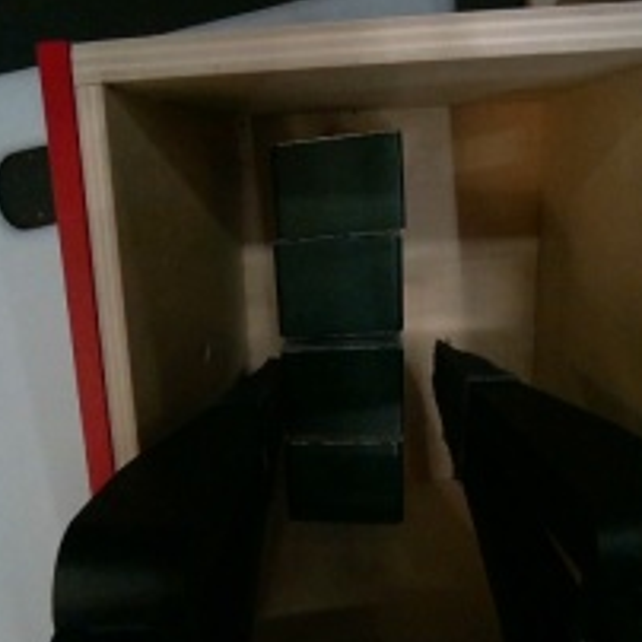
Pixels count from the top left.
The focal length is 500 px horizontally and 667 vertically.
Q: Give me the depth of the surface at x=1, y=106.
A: roughly 19.2 centimeters
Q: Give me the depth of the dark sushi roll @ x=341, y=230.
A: roughly 13.0 centimeters
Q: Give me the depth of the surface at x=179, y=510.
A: roughly 7.7 centimeters
